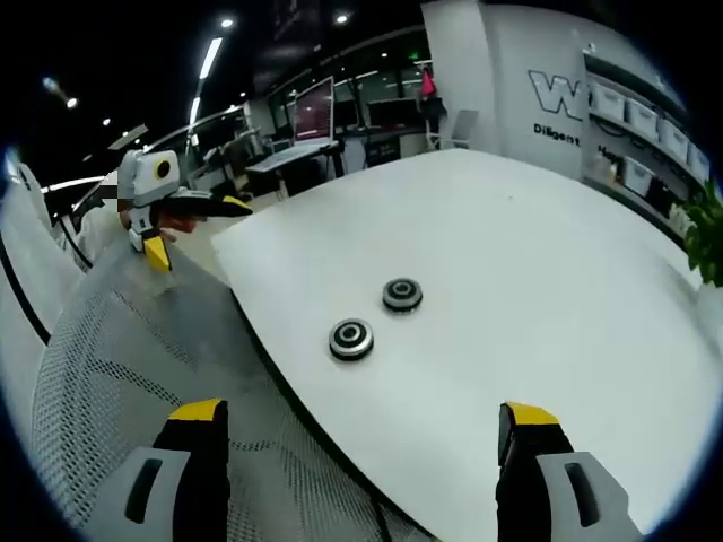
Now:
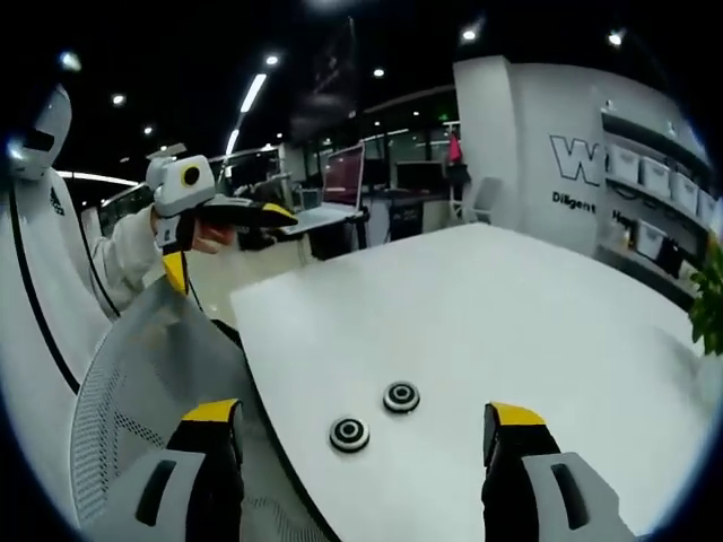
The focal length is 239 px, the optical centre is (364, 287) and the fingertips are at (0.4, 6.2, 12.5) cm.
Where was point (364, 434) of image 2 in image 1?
[367, 336]
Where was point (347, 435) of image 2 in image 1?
[348, 339]
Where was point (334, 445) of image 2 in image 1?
[335, 354]
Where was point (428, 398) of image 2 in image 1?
[430, 295]
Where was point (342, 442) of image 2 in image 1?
[343, 347]
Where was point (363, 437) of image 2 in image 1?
[366, 340]
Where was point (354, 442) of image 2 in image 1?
[356, 346]
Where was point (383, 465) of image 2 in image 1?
[390, 376]
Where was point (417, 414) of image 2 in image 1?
[420, 314]
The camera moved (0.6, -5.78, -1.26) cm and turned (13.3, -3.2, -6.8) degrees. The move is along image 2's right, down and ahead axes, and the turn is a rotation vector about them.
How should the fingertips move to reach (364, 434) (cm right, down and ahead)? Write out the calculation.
In image 1: (367, 336)
Lens distortion: too large to triangulate
Depth ≈ 21.6 cm
Right of the camera ≈ 0.0 cm
Down from the camera ≈ 15.3 cm
Offset = (right, down, depth) - fingertips = (0.0, 15.3, 21.6) - (0.4, 6.2, 12.5) = (-0.4, 9.1, 9.1) cm
If I closed now, would that point be between the fingertips? no
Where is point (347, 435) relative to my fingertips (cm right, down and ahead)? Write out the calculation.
In image 1: (348, 339)
Lens distortion: too large to triangulate
Depth ≈ 21.3 cm
Right of the camera ≈ -1.8 cm
Down from the camera ≈ 15.3 cm
Offset = (right, down, depth) - fingertips = (-1.8, 15.3, 21.3) - (0.4, 6.2, 12.5) = (-2.2, 9.1, 8.8) cm
If I closed now, would that point be between the fingertips? no
